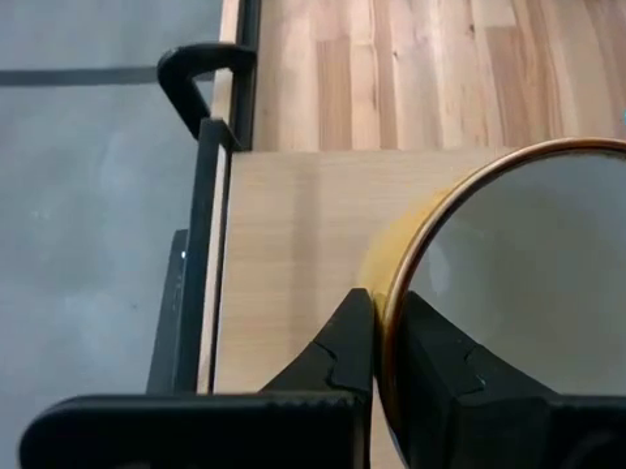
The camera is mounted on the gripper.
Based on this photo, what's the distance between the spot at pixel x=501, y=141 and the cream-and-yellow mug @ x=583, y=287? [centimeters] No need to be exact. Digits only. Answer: 31
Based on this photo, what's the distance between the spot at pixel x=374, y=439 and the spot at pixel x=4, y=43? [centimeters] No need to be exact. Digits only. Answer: 201
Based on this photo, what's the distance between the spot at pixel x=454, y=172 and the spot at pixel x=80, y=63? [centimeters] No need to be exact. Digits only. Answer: 171
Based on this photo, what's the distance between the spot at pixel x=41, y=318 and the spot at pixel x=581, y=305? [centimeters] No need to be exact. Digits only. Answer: 146
